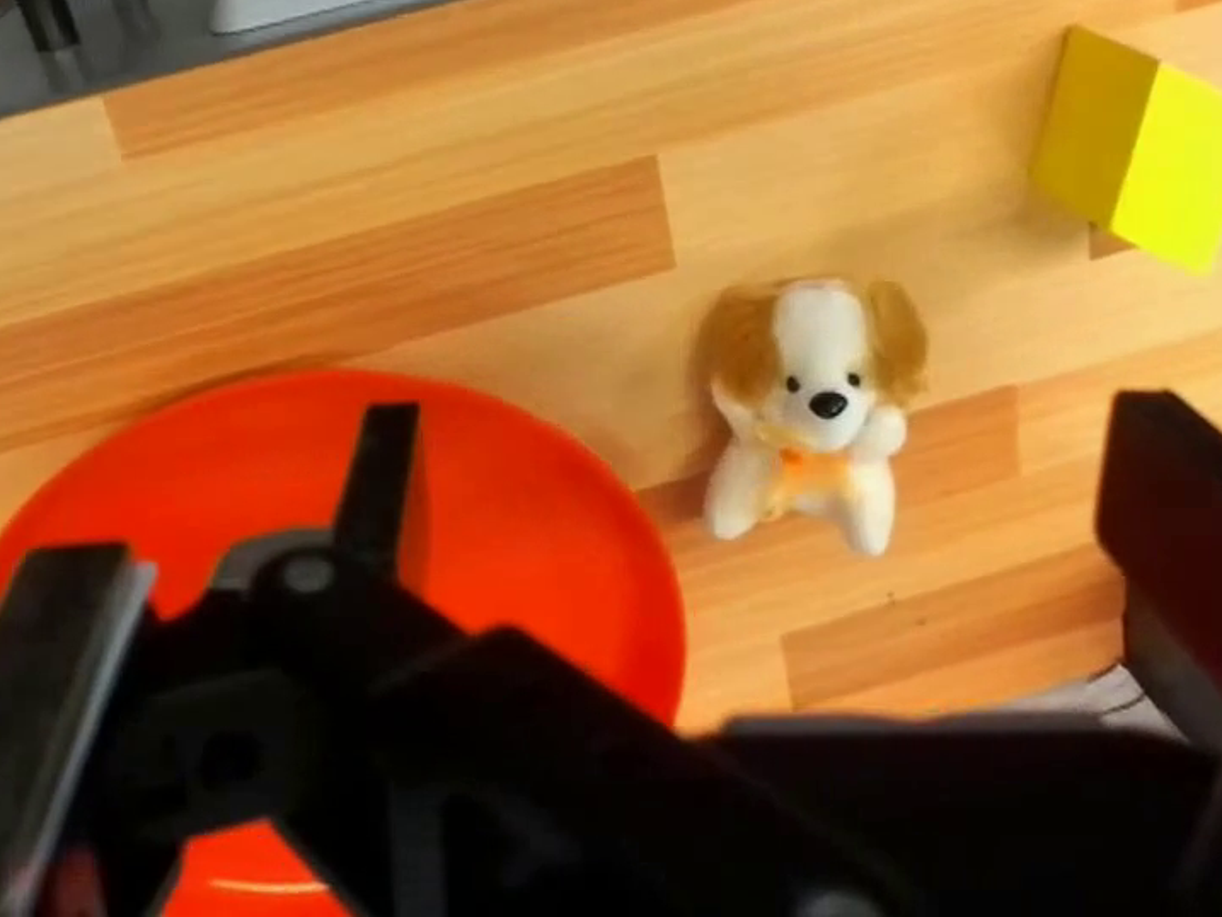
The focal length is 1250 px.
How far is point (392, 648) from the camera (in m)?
0.10
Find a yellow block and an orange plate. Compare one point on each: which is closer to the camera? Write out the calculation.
Yellow block: pixel (1144, 152), depth ≈ 27.6 cm
Orange plate: pixel (537, 556), depth ≈ 32.6 cm
Depths: 27.6 < 32.6
Answer: yellow block
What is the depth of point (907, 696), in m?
0.37
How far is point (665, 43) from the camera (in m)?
0.29
